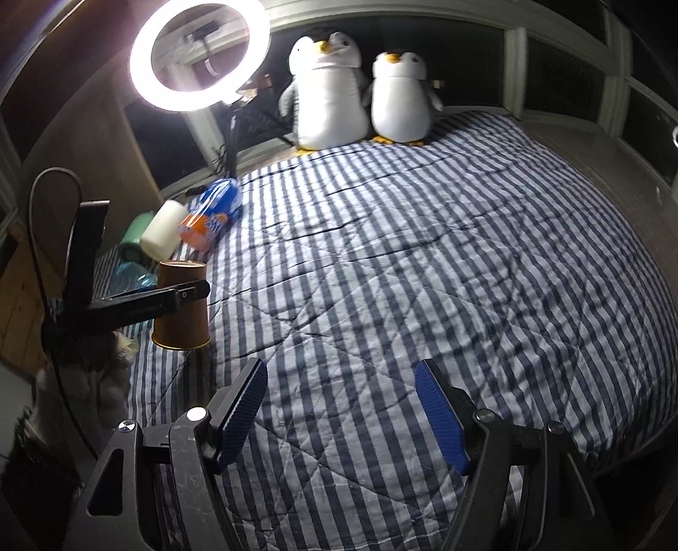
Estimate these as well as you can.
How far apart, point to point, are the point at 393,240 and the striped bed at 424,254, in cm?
4.4cm
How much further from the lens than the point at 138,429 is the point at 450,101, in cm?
50.1cm
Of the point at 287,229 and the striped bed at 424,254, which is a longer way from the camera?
the point at 287,229
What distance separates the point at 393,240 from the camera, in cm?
32.0cm
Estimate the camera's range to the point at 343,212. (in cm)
36.4cm
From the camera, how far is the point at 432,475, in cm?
17.4cm
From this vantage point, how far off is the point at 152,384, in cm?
26.9cm
